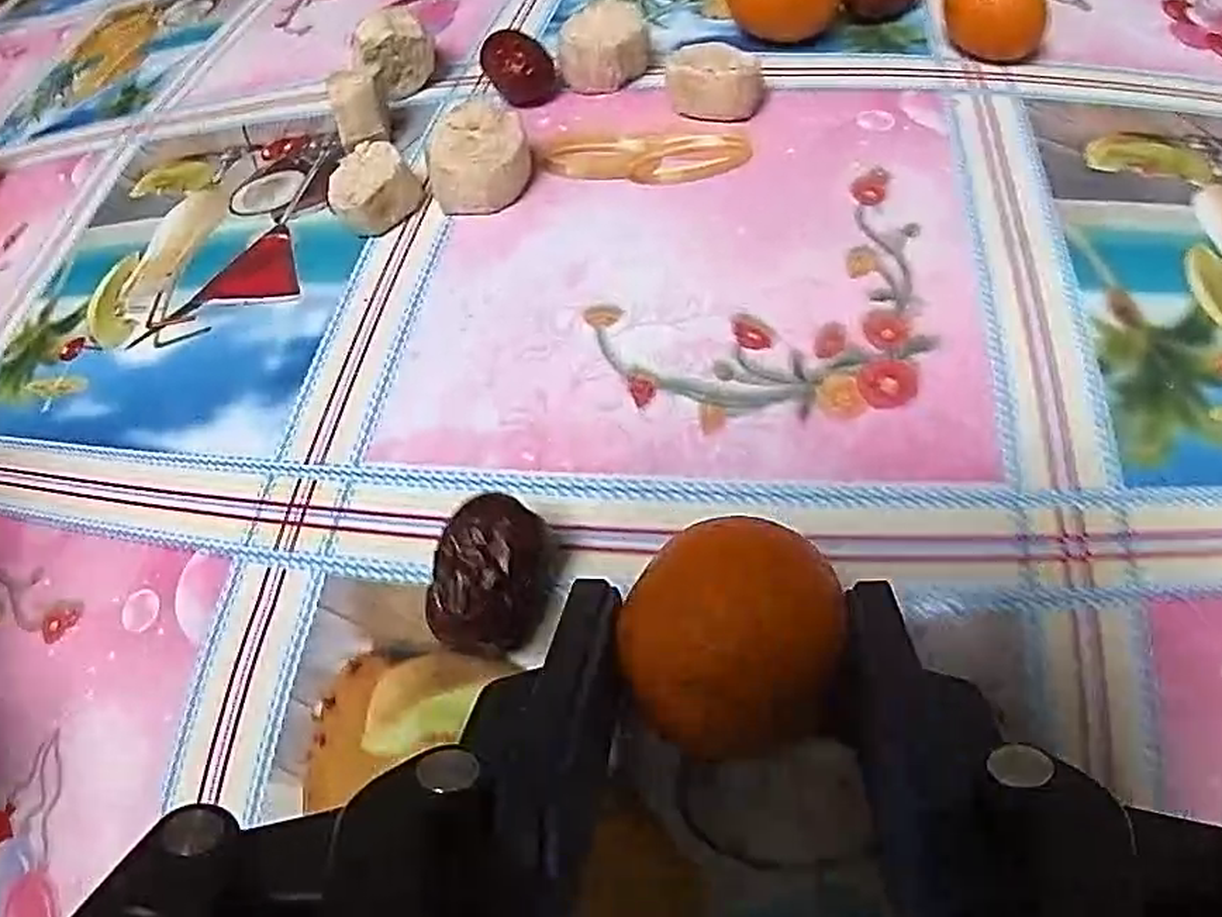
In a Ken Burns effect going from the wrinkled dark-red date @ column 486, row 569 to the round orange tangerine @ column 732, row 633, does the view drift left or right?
right

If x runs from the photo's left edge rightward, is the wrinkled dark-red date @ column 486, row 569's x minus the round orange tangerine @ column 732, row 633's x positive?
no

